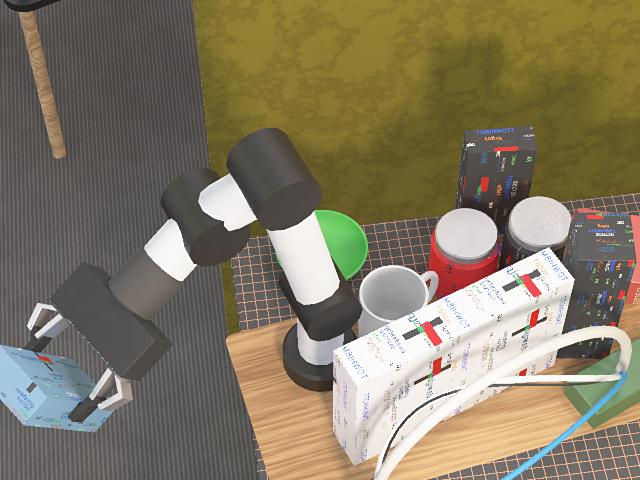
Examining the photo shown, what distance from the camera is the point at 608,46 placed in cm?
227.2

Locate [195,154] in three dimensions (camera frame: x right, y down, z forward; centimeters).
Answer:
(-26.4, -18.1, 309.1)

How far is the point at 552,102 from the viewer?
236.3 cm

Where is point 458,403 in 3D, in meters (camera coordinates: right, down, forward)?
(0.147, 0.173, 1.542)

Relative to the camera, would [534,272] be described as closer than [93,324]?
No

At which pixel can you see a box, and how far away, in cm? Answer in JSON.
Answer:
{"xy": [45, 390], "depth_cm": 155.5}

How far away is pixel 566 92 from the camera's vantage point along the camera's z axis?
7.702ft

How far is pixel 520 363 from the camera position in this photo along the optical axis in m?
1.56

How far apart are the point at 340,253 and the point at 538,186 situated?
681 millimetres

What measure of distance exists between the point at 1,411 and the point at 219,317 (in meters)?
0.45

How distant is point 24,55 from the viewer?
10.704 ft

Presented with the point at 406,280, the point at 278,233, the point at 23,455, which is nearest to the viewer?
the point at 278,233

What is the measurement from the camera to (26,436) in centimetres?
269.7

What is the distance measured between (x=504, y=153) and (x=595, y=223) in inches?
7.01

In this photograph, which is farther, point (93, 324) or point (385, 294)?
point (385, 294)

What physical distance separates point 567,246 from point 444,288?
19.1 cm

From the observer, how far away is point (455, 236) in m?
1.85

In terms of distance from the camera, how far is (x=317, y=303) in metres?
1.71
